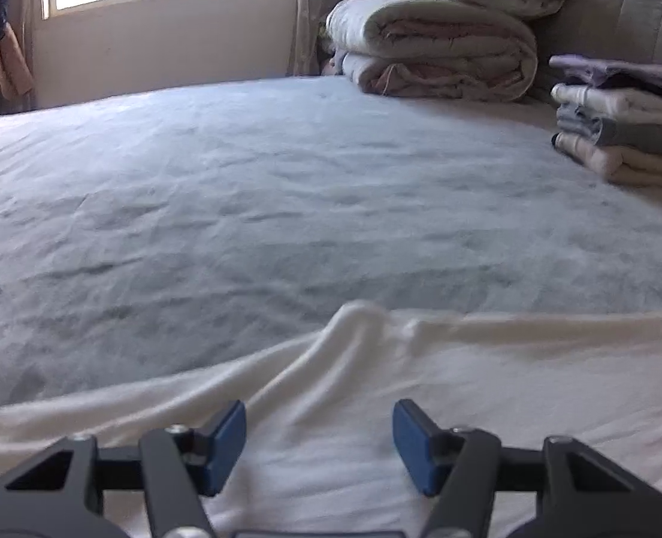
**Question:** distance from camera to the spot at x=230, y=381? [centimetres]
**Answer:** About 18.0 cm

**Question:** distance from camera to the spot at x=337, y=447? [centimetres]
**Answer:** About 15.7 cm

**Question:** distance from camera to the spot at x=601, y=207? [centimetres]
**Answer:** About 43.2 cm

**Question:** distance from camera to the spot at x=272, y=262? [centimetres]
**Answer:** About 29.5 cm

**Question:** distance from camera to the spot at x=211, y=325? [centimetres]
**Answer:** About 23.3 cm

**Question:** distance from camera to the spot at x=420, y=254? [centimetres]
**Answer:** About 31.0 cm

